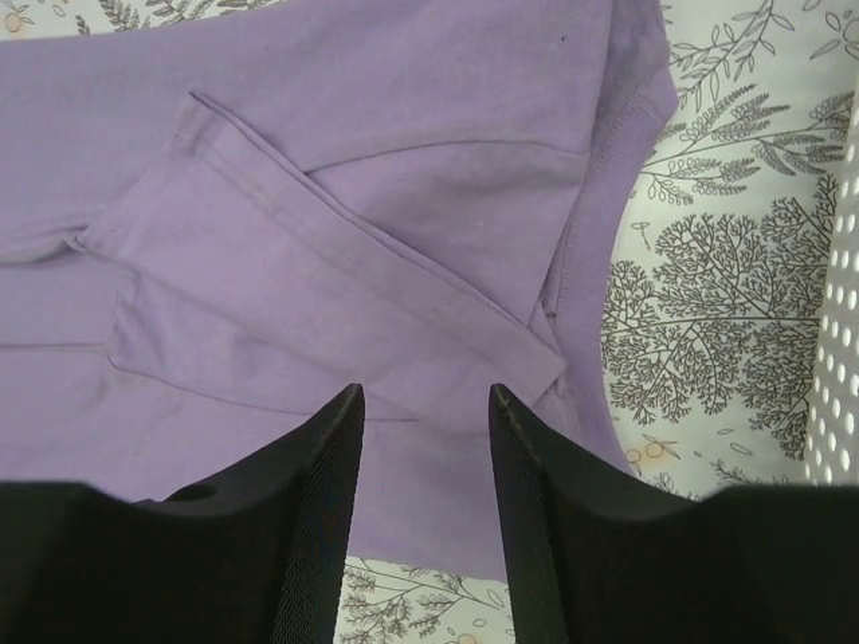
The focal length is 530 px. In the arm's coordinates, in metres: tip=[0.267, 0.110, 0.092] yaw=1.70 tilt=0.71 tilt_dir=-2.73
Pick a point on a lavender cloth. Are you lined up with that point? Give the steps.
Lavender cloth: pixel (299, 197)
Spot straight below the gripper: (472, 336)
Error right in the picture ≈ -0.077 m
Error up in the picture ≈ 0.058 m
Picture right, in the arm's axes = (cos(yaw), sin(yaw)) = (cos(1.70), sin(1.70)) = (-0.129, 0.992)
Picture up, in the arm's axes = (-sin(yaw), cos(yaw)) = (-0.992, -0.129)
Move = error right × picture right + error up × picture up = -0.077 × (-0.129, 0.992) + 0.058 × (-0.992, -0.129) = (-0.048, -0.084) m
Target = tip + move = (0.267, 0.110) + (-0.048, -0.084) = (0.219, 0.026) m
Length of the move = √((-0.048)² + (-0.084)²) = 0.097 m
Lined up (within 0.02 m)? 0.097 ≥ 0.02, so no
